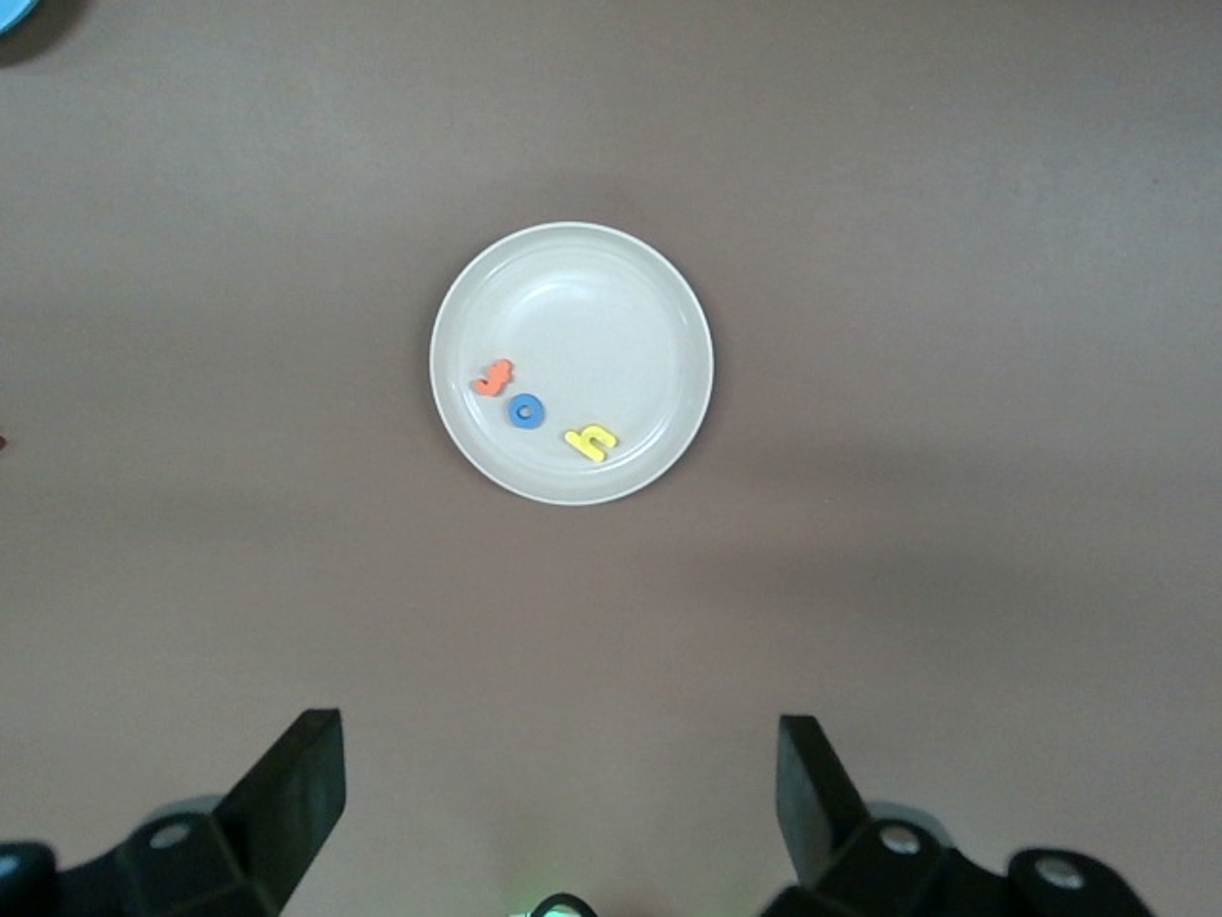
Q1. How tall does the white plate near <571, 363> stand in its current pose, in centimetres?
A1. around 1.9cm

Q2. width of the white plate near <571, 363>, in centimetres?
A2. around 19.8cm

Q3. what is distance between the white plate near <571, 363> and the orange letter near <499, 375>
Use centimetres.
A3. around 5.3cm

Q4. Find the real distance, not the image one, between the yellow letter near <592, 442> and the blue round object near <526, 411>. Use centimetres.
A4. around 5.4cm

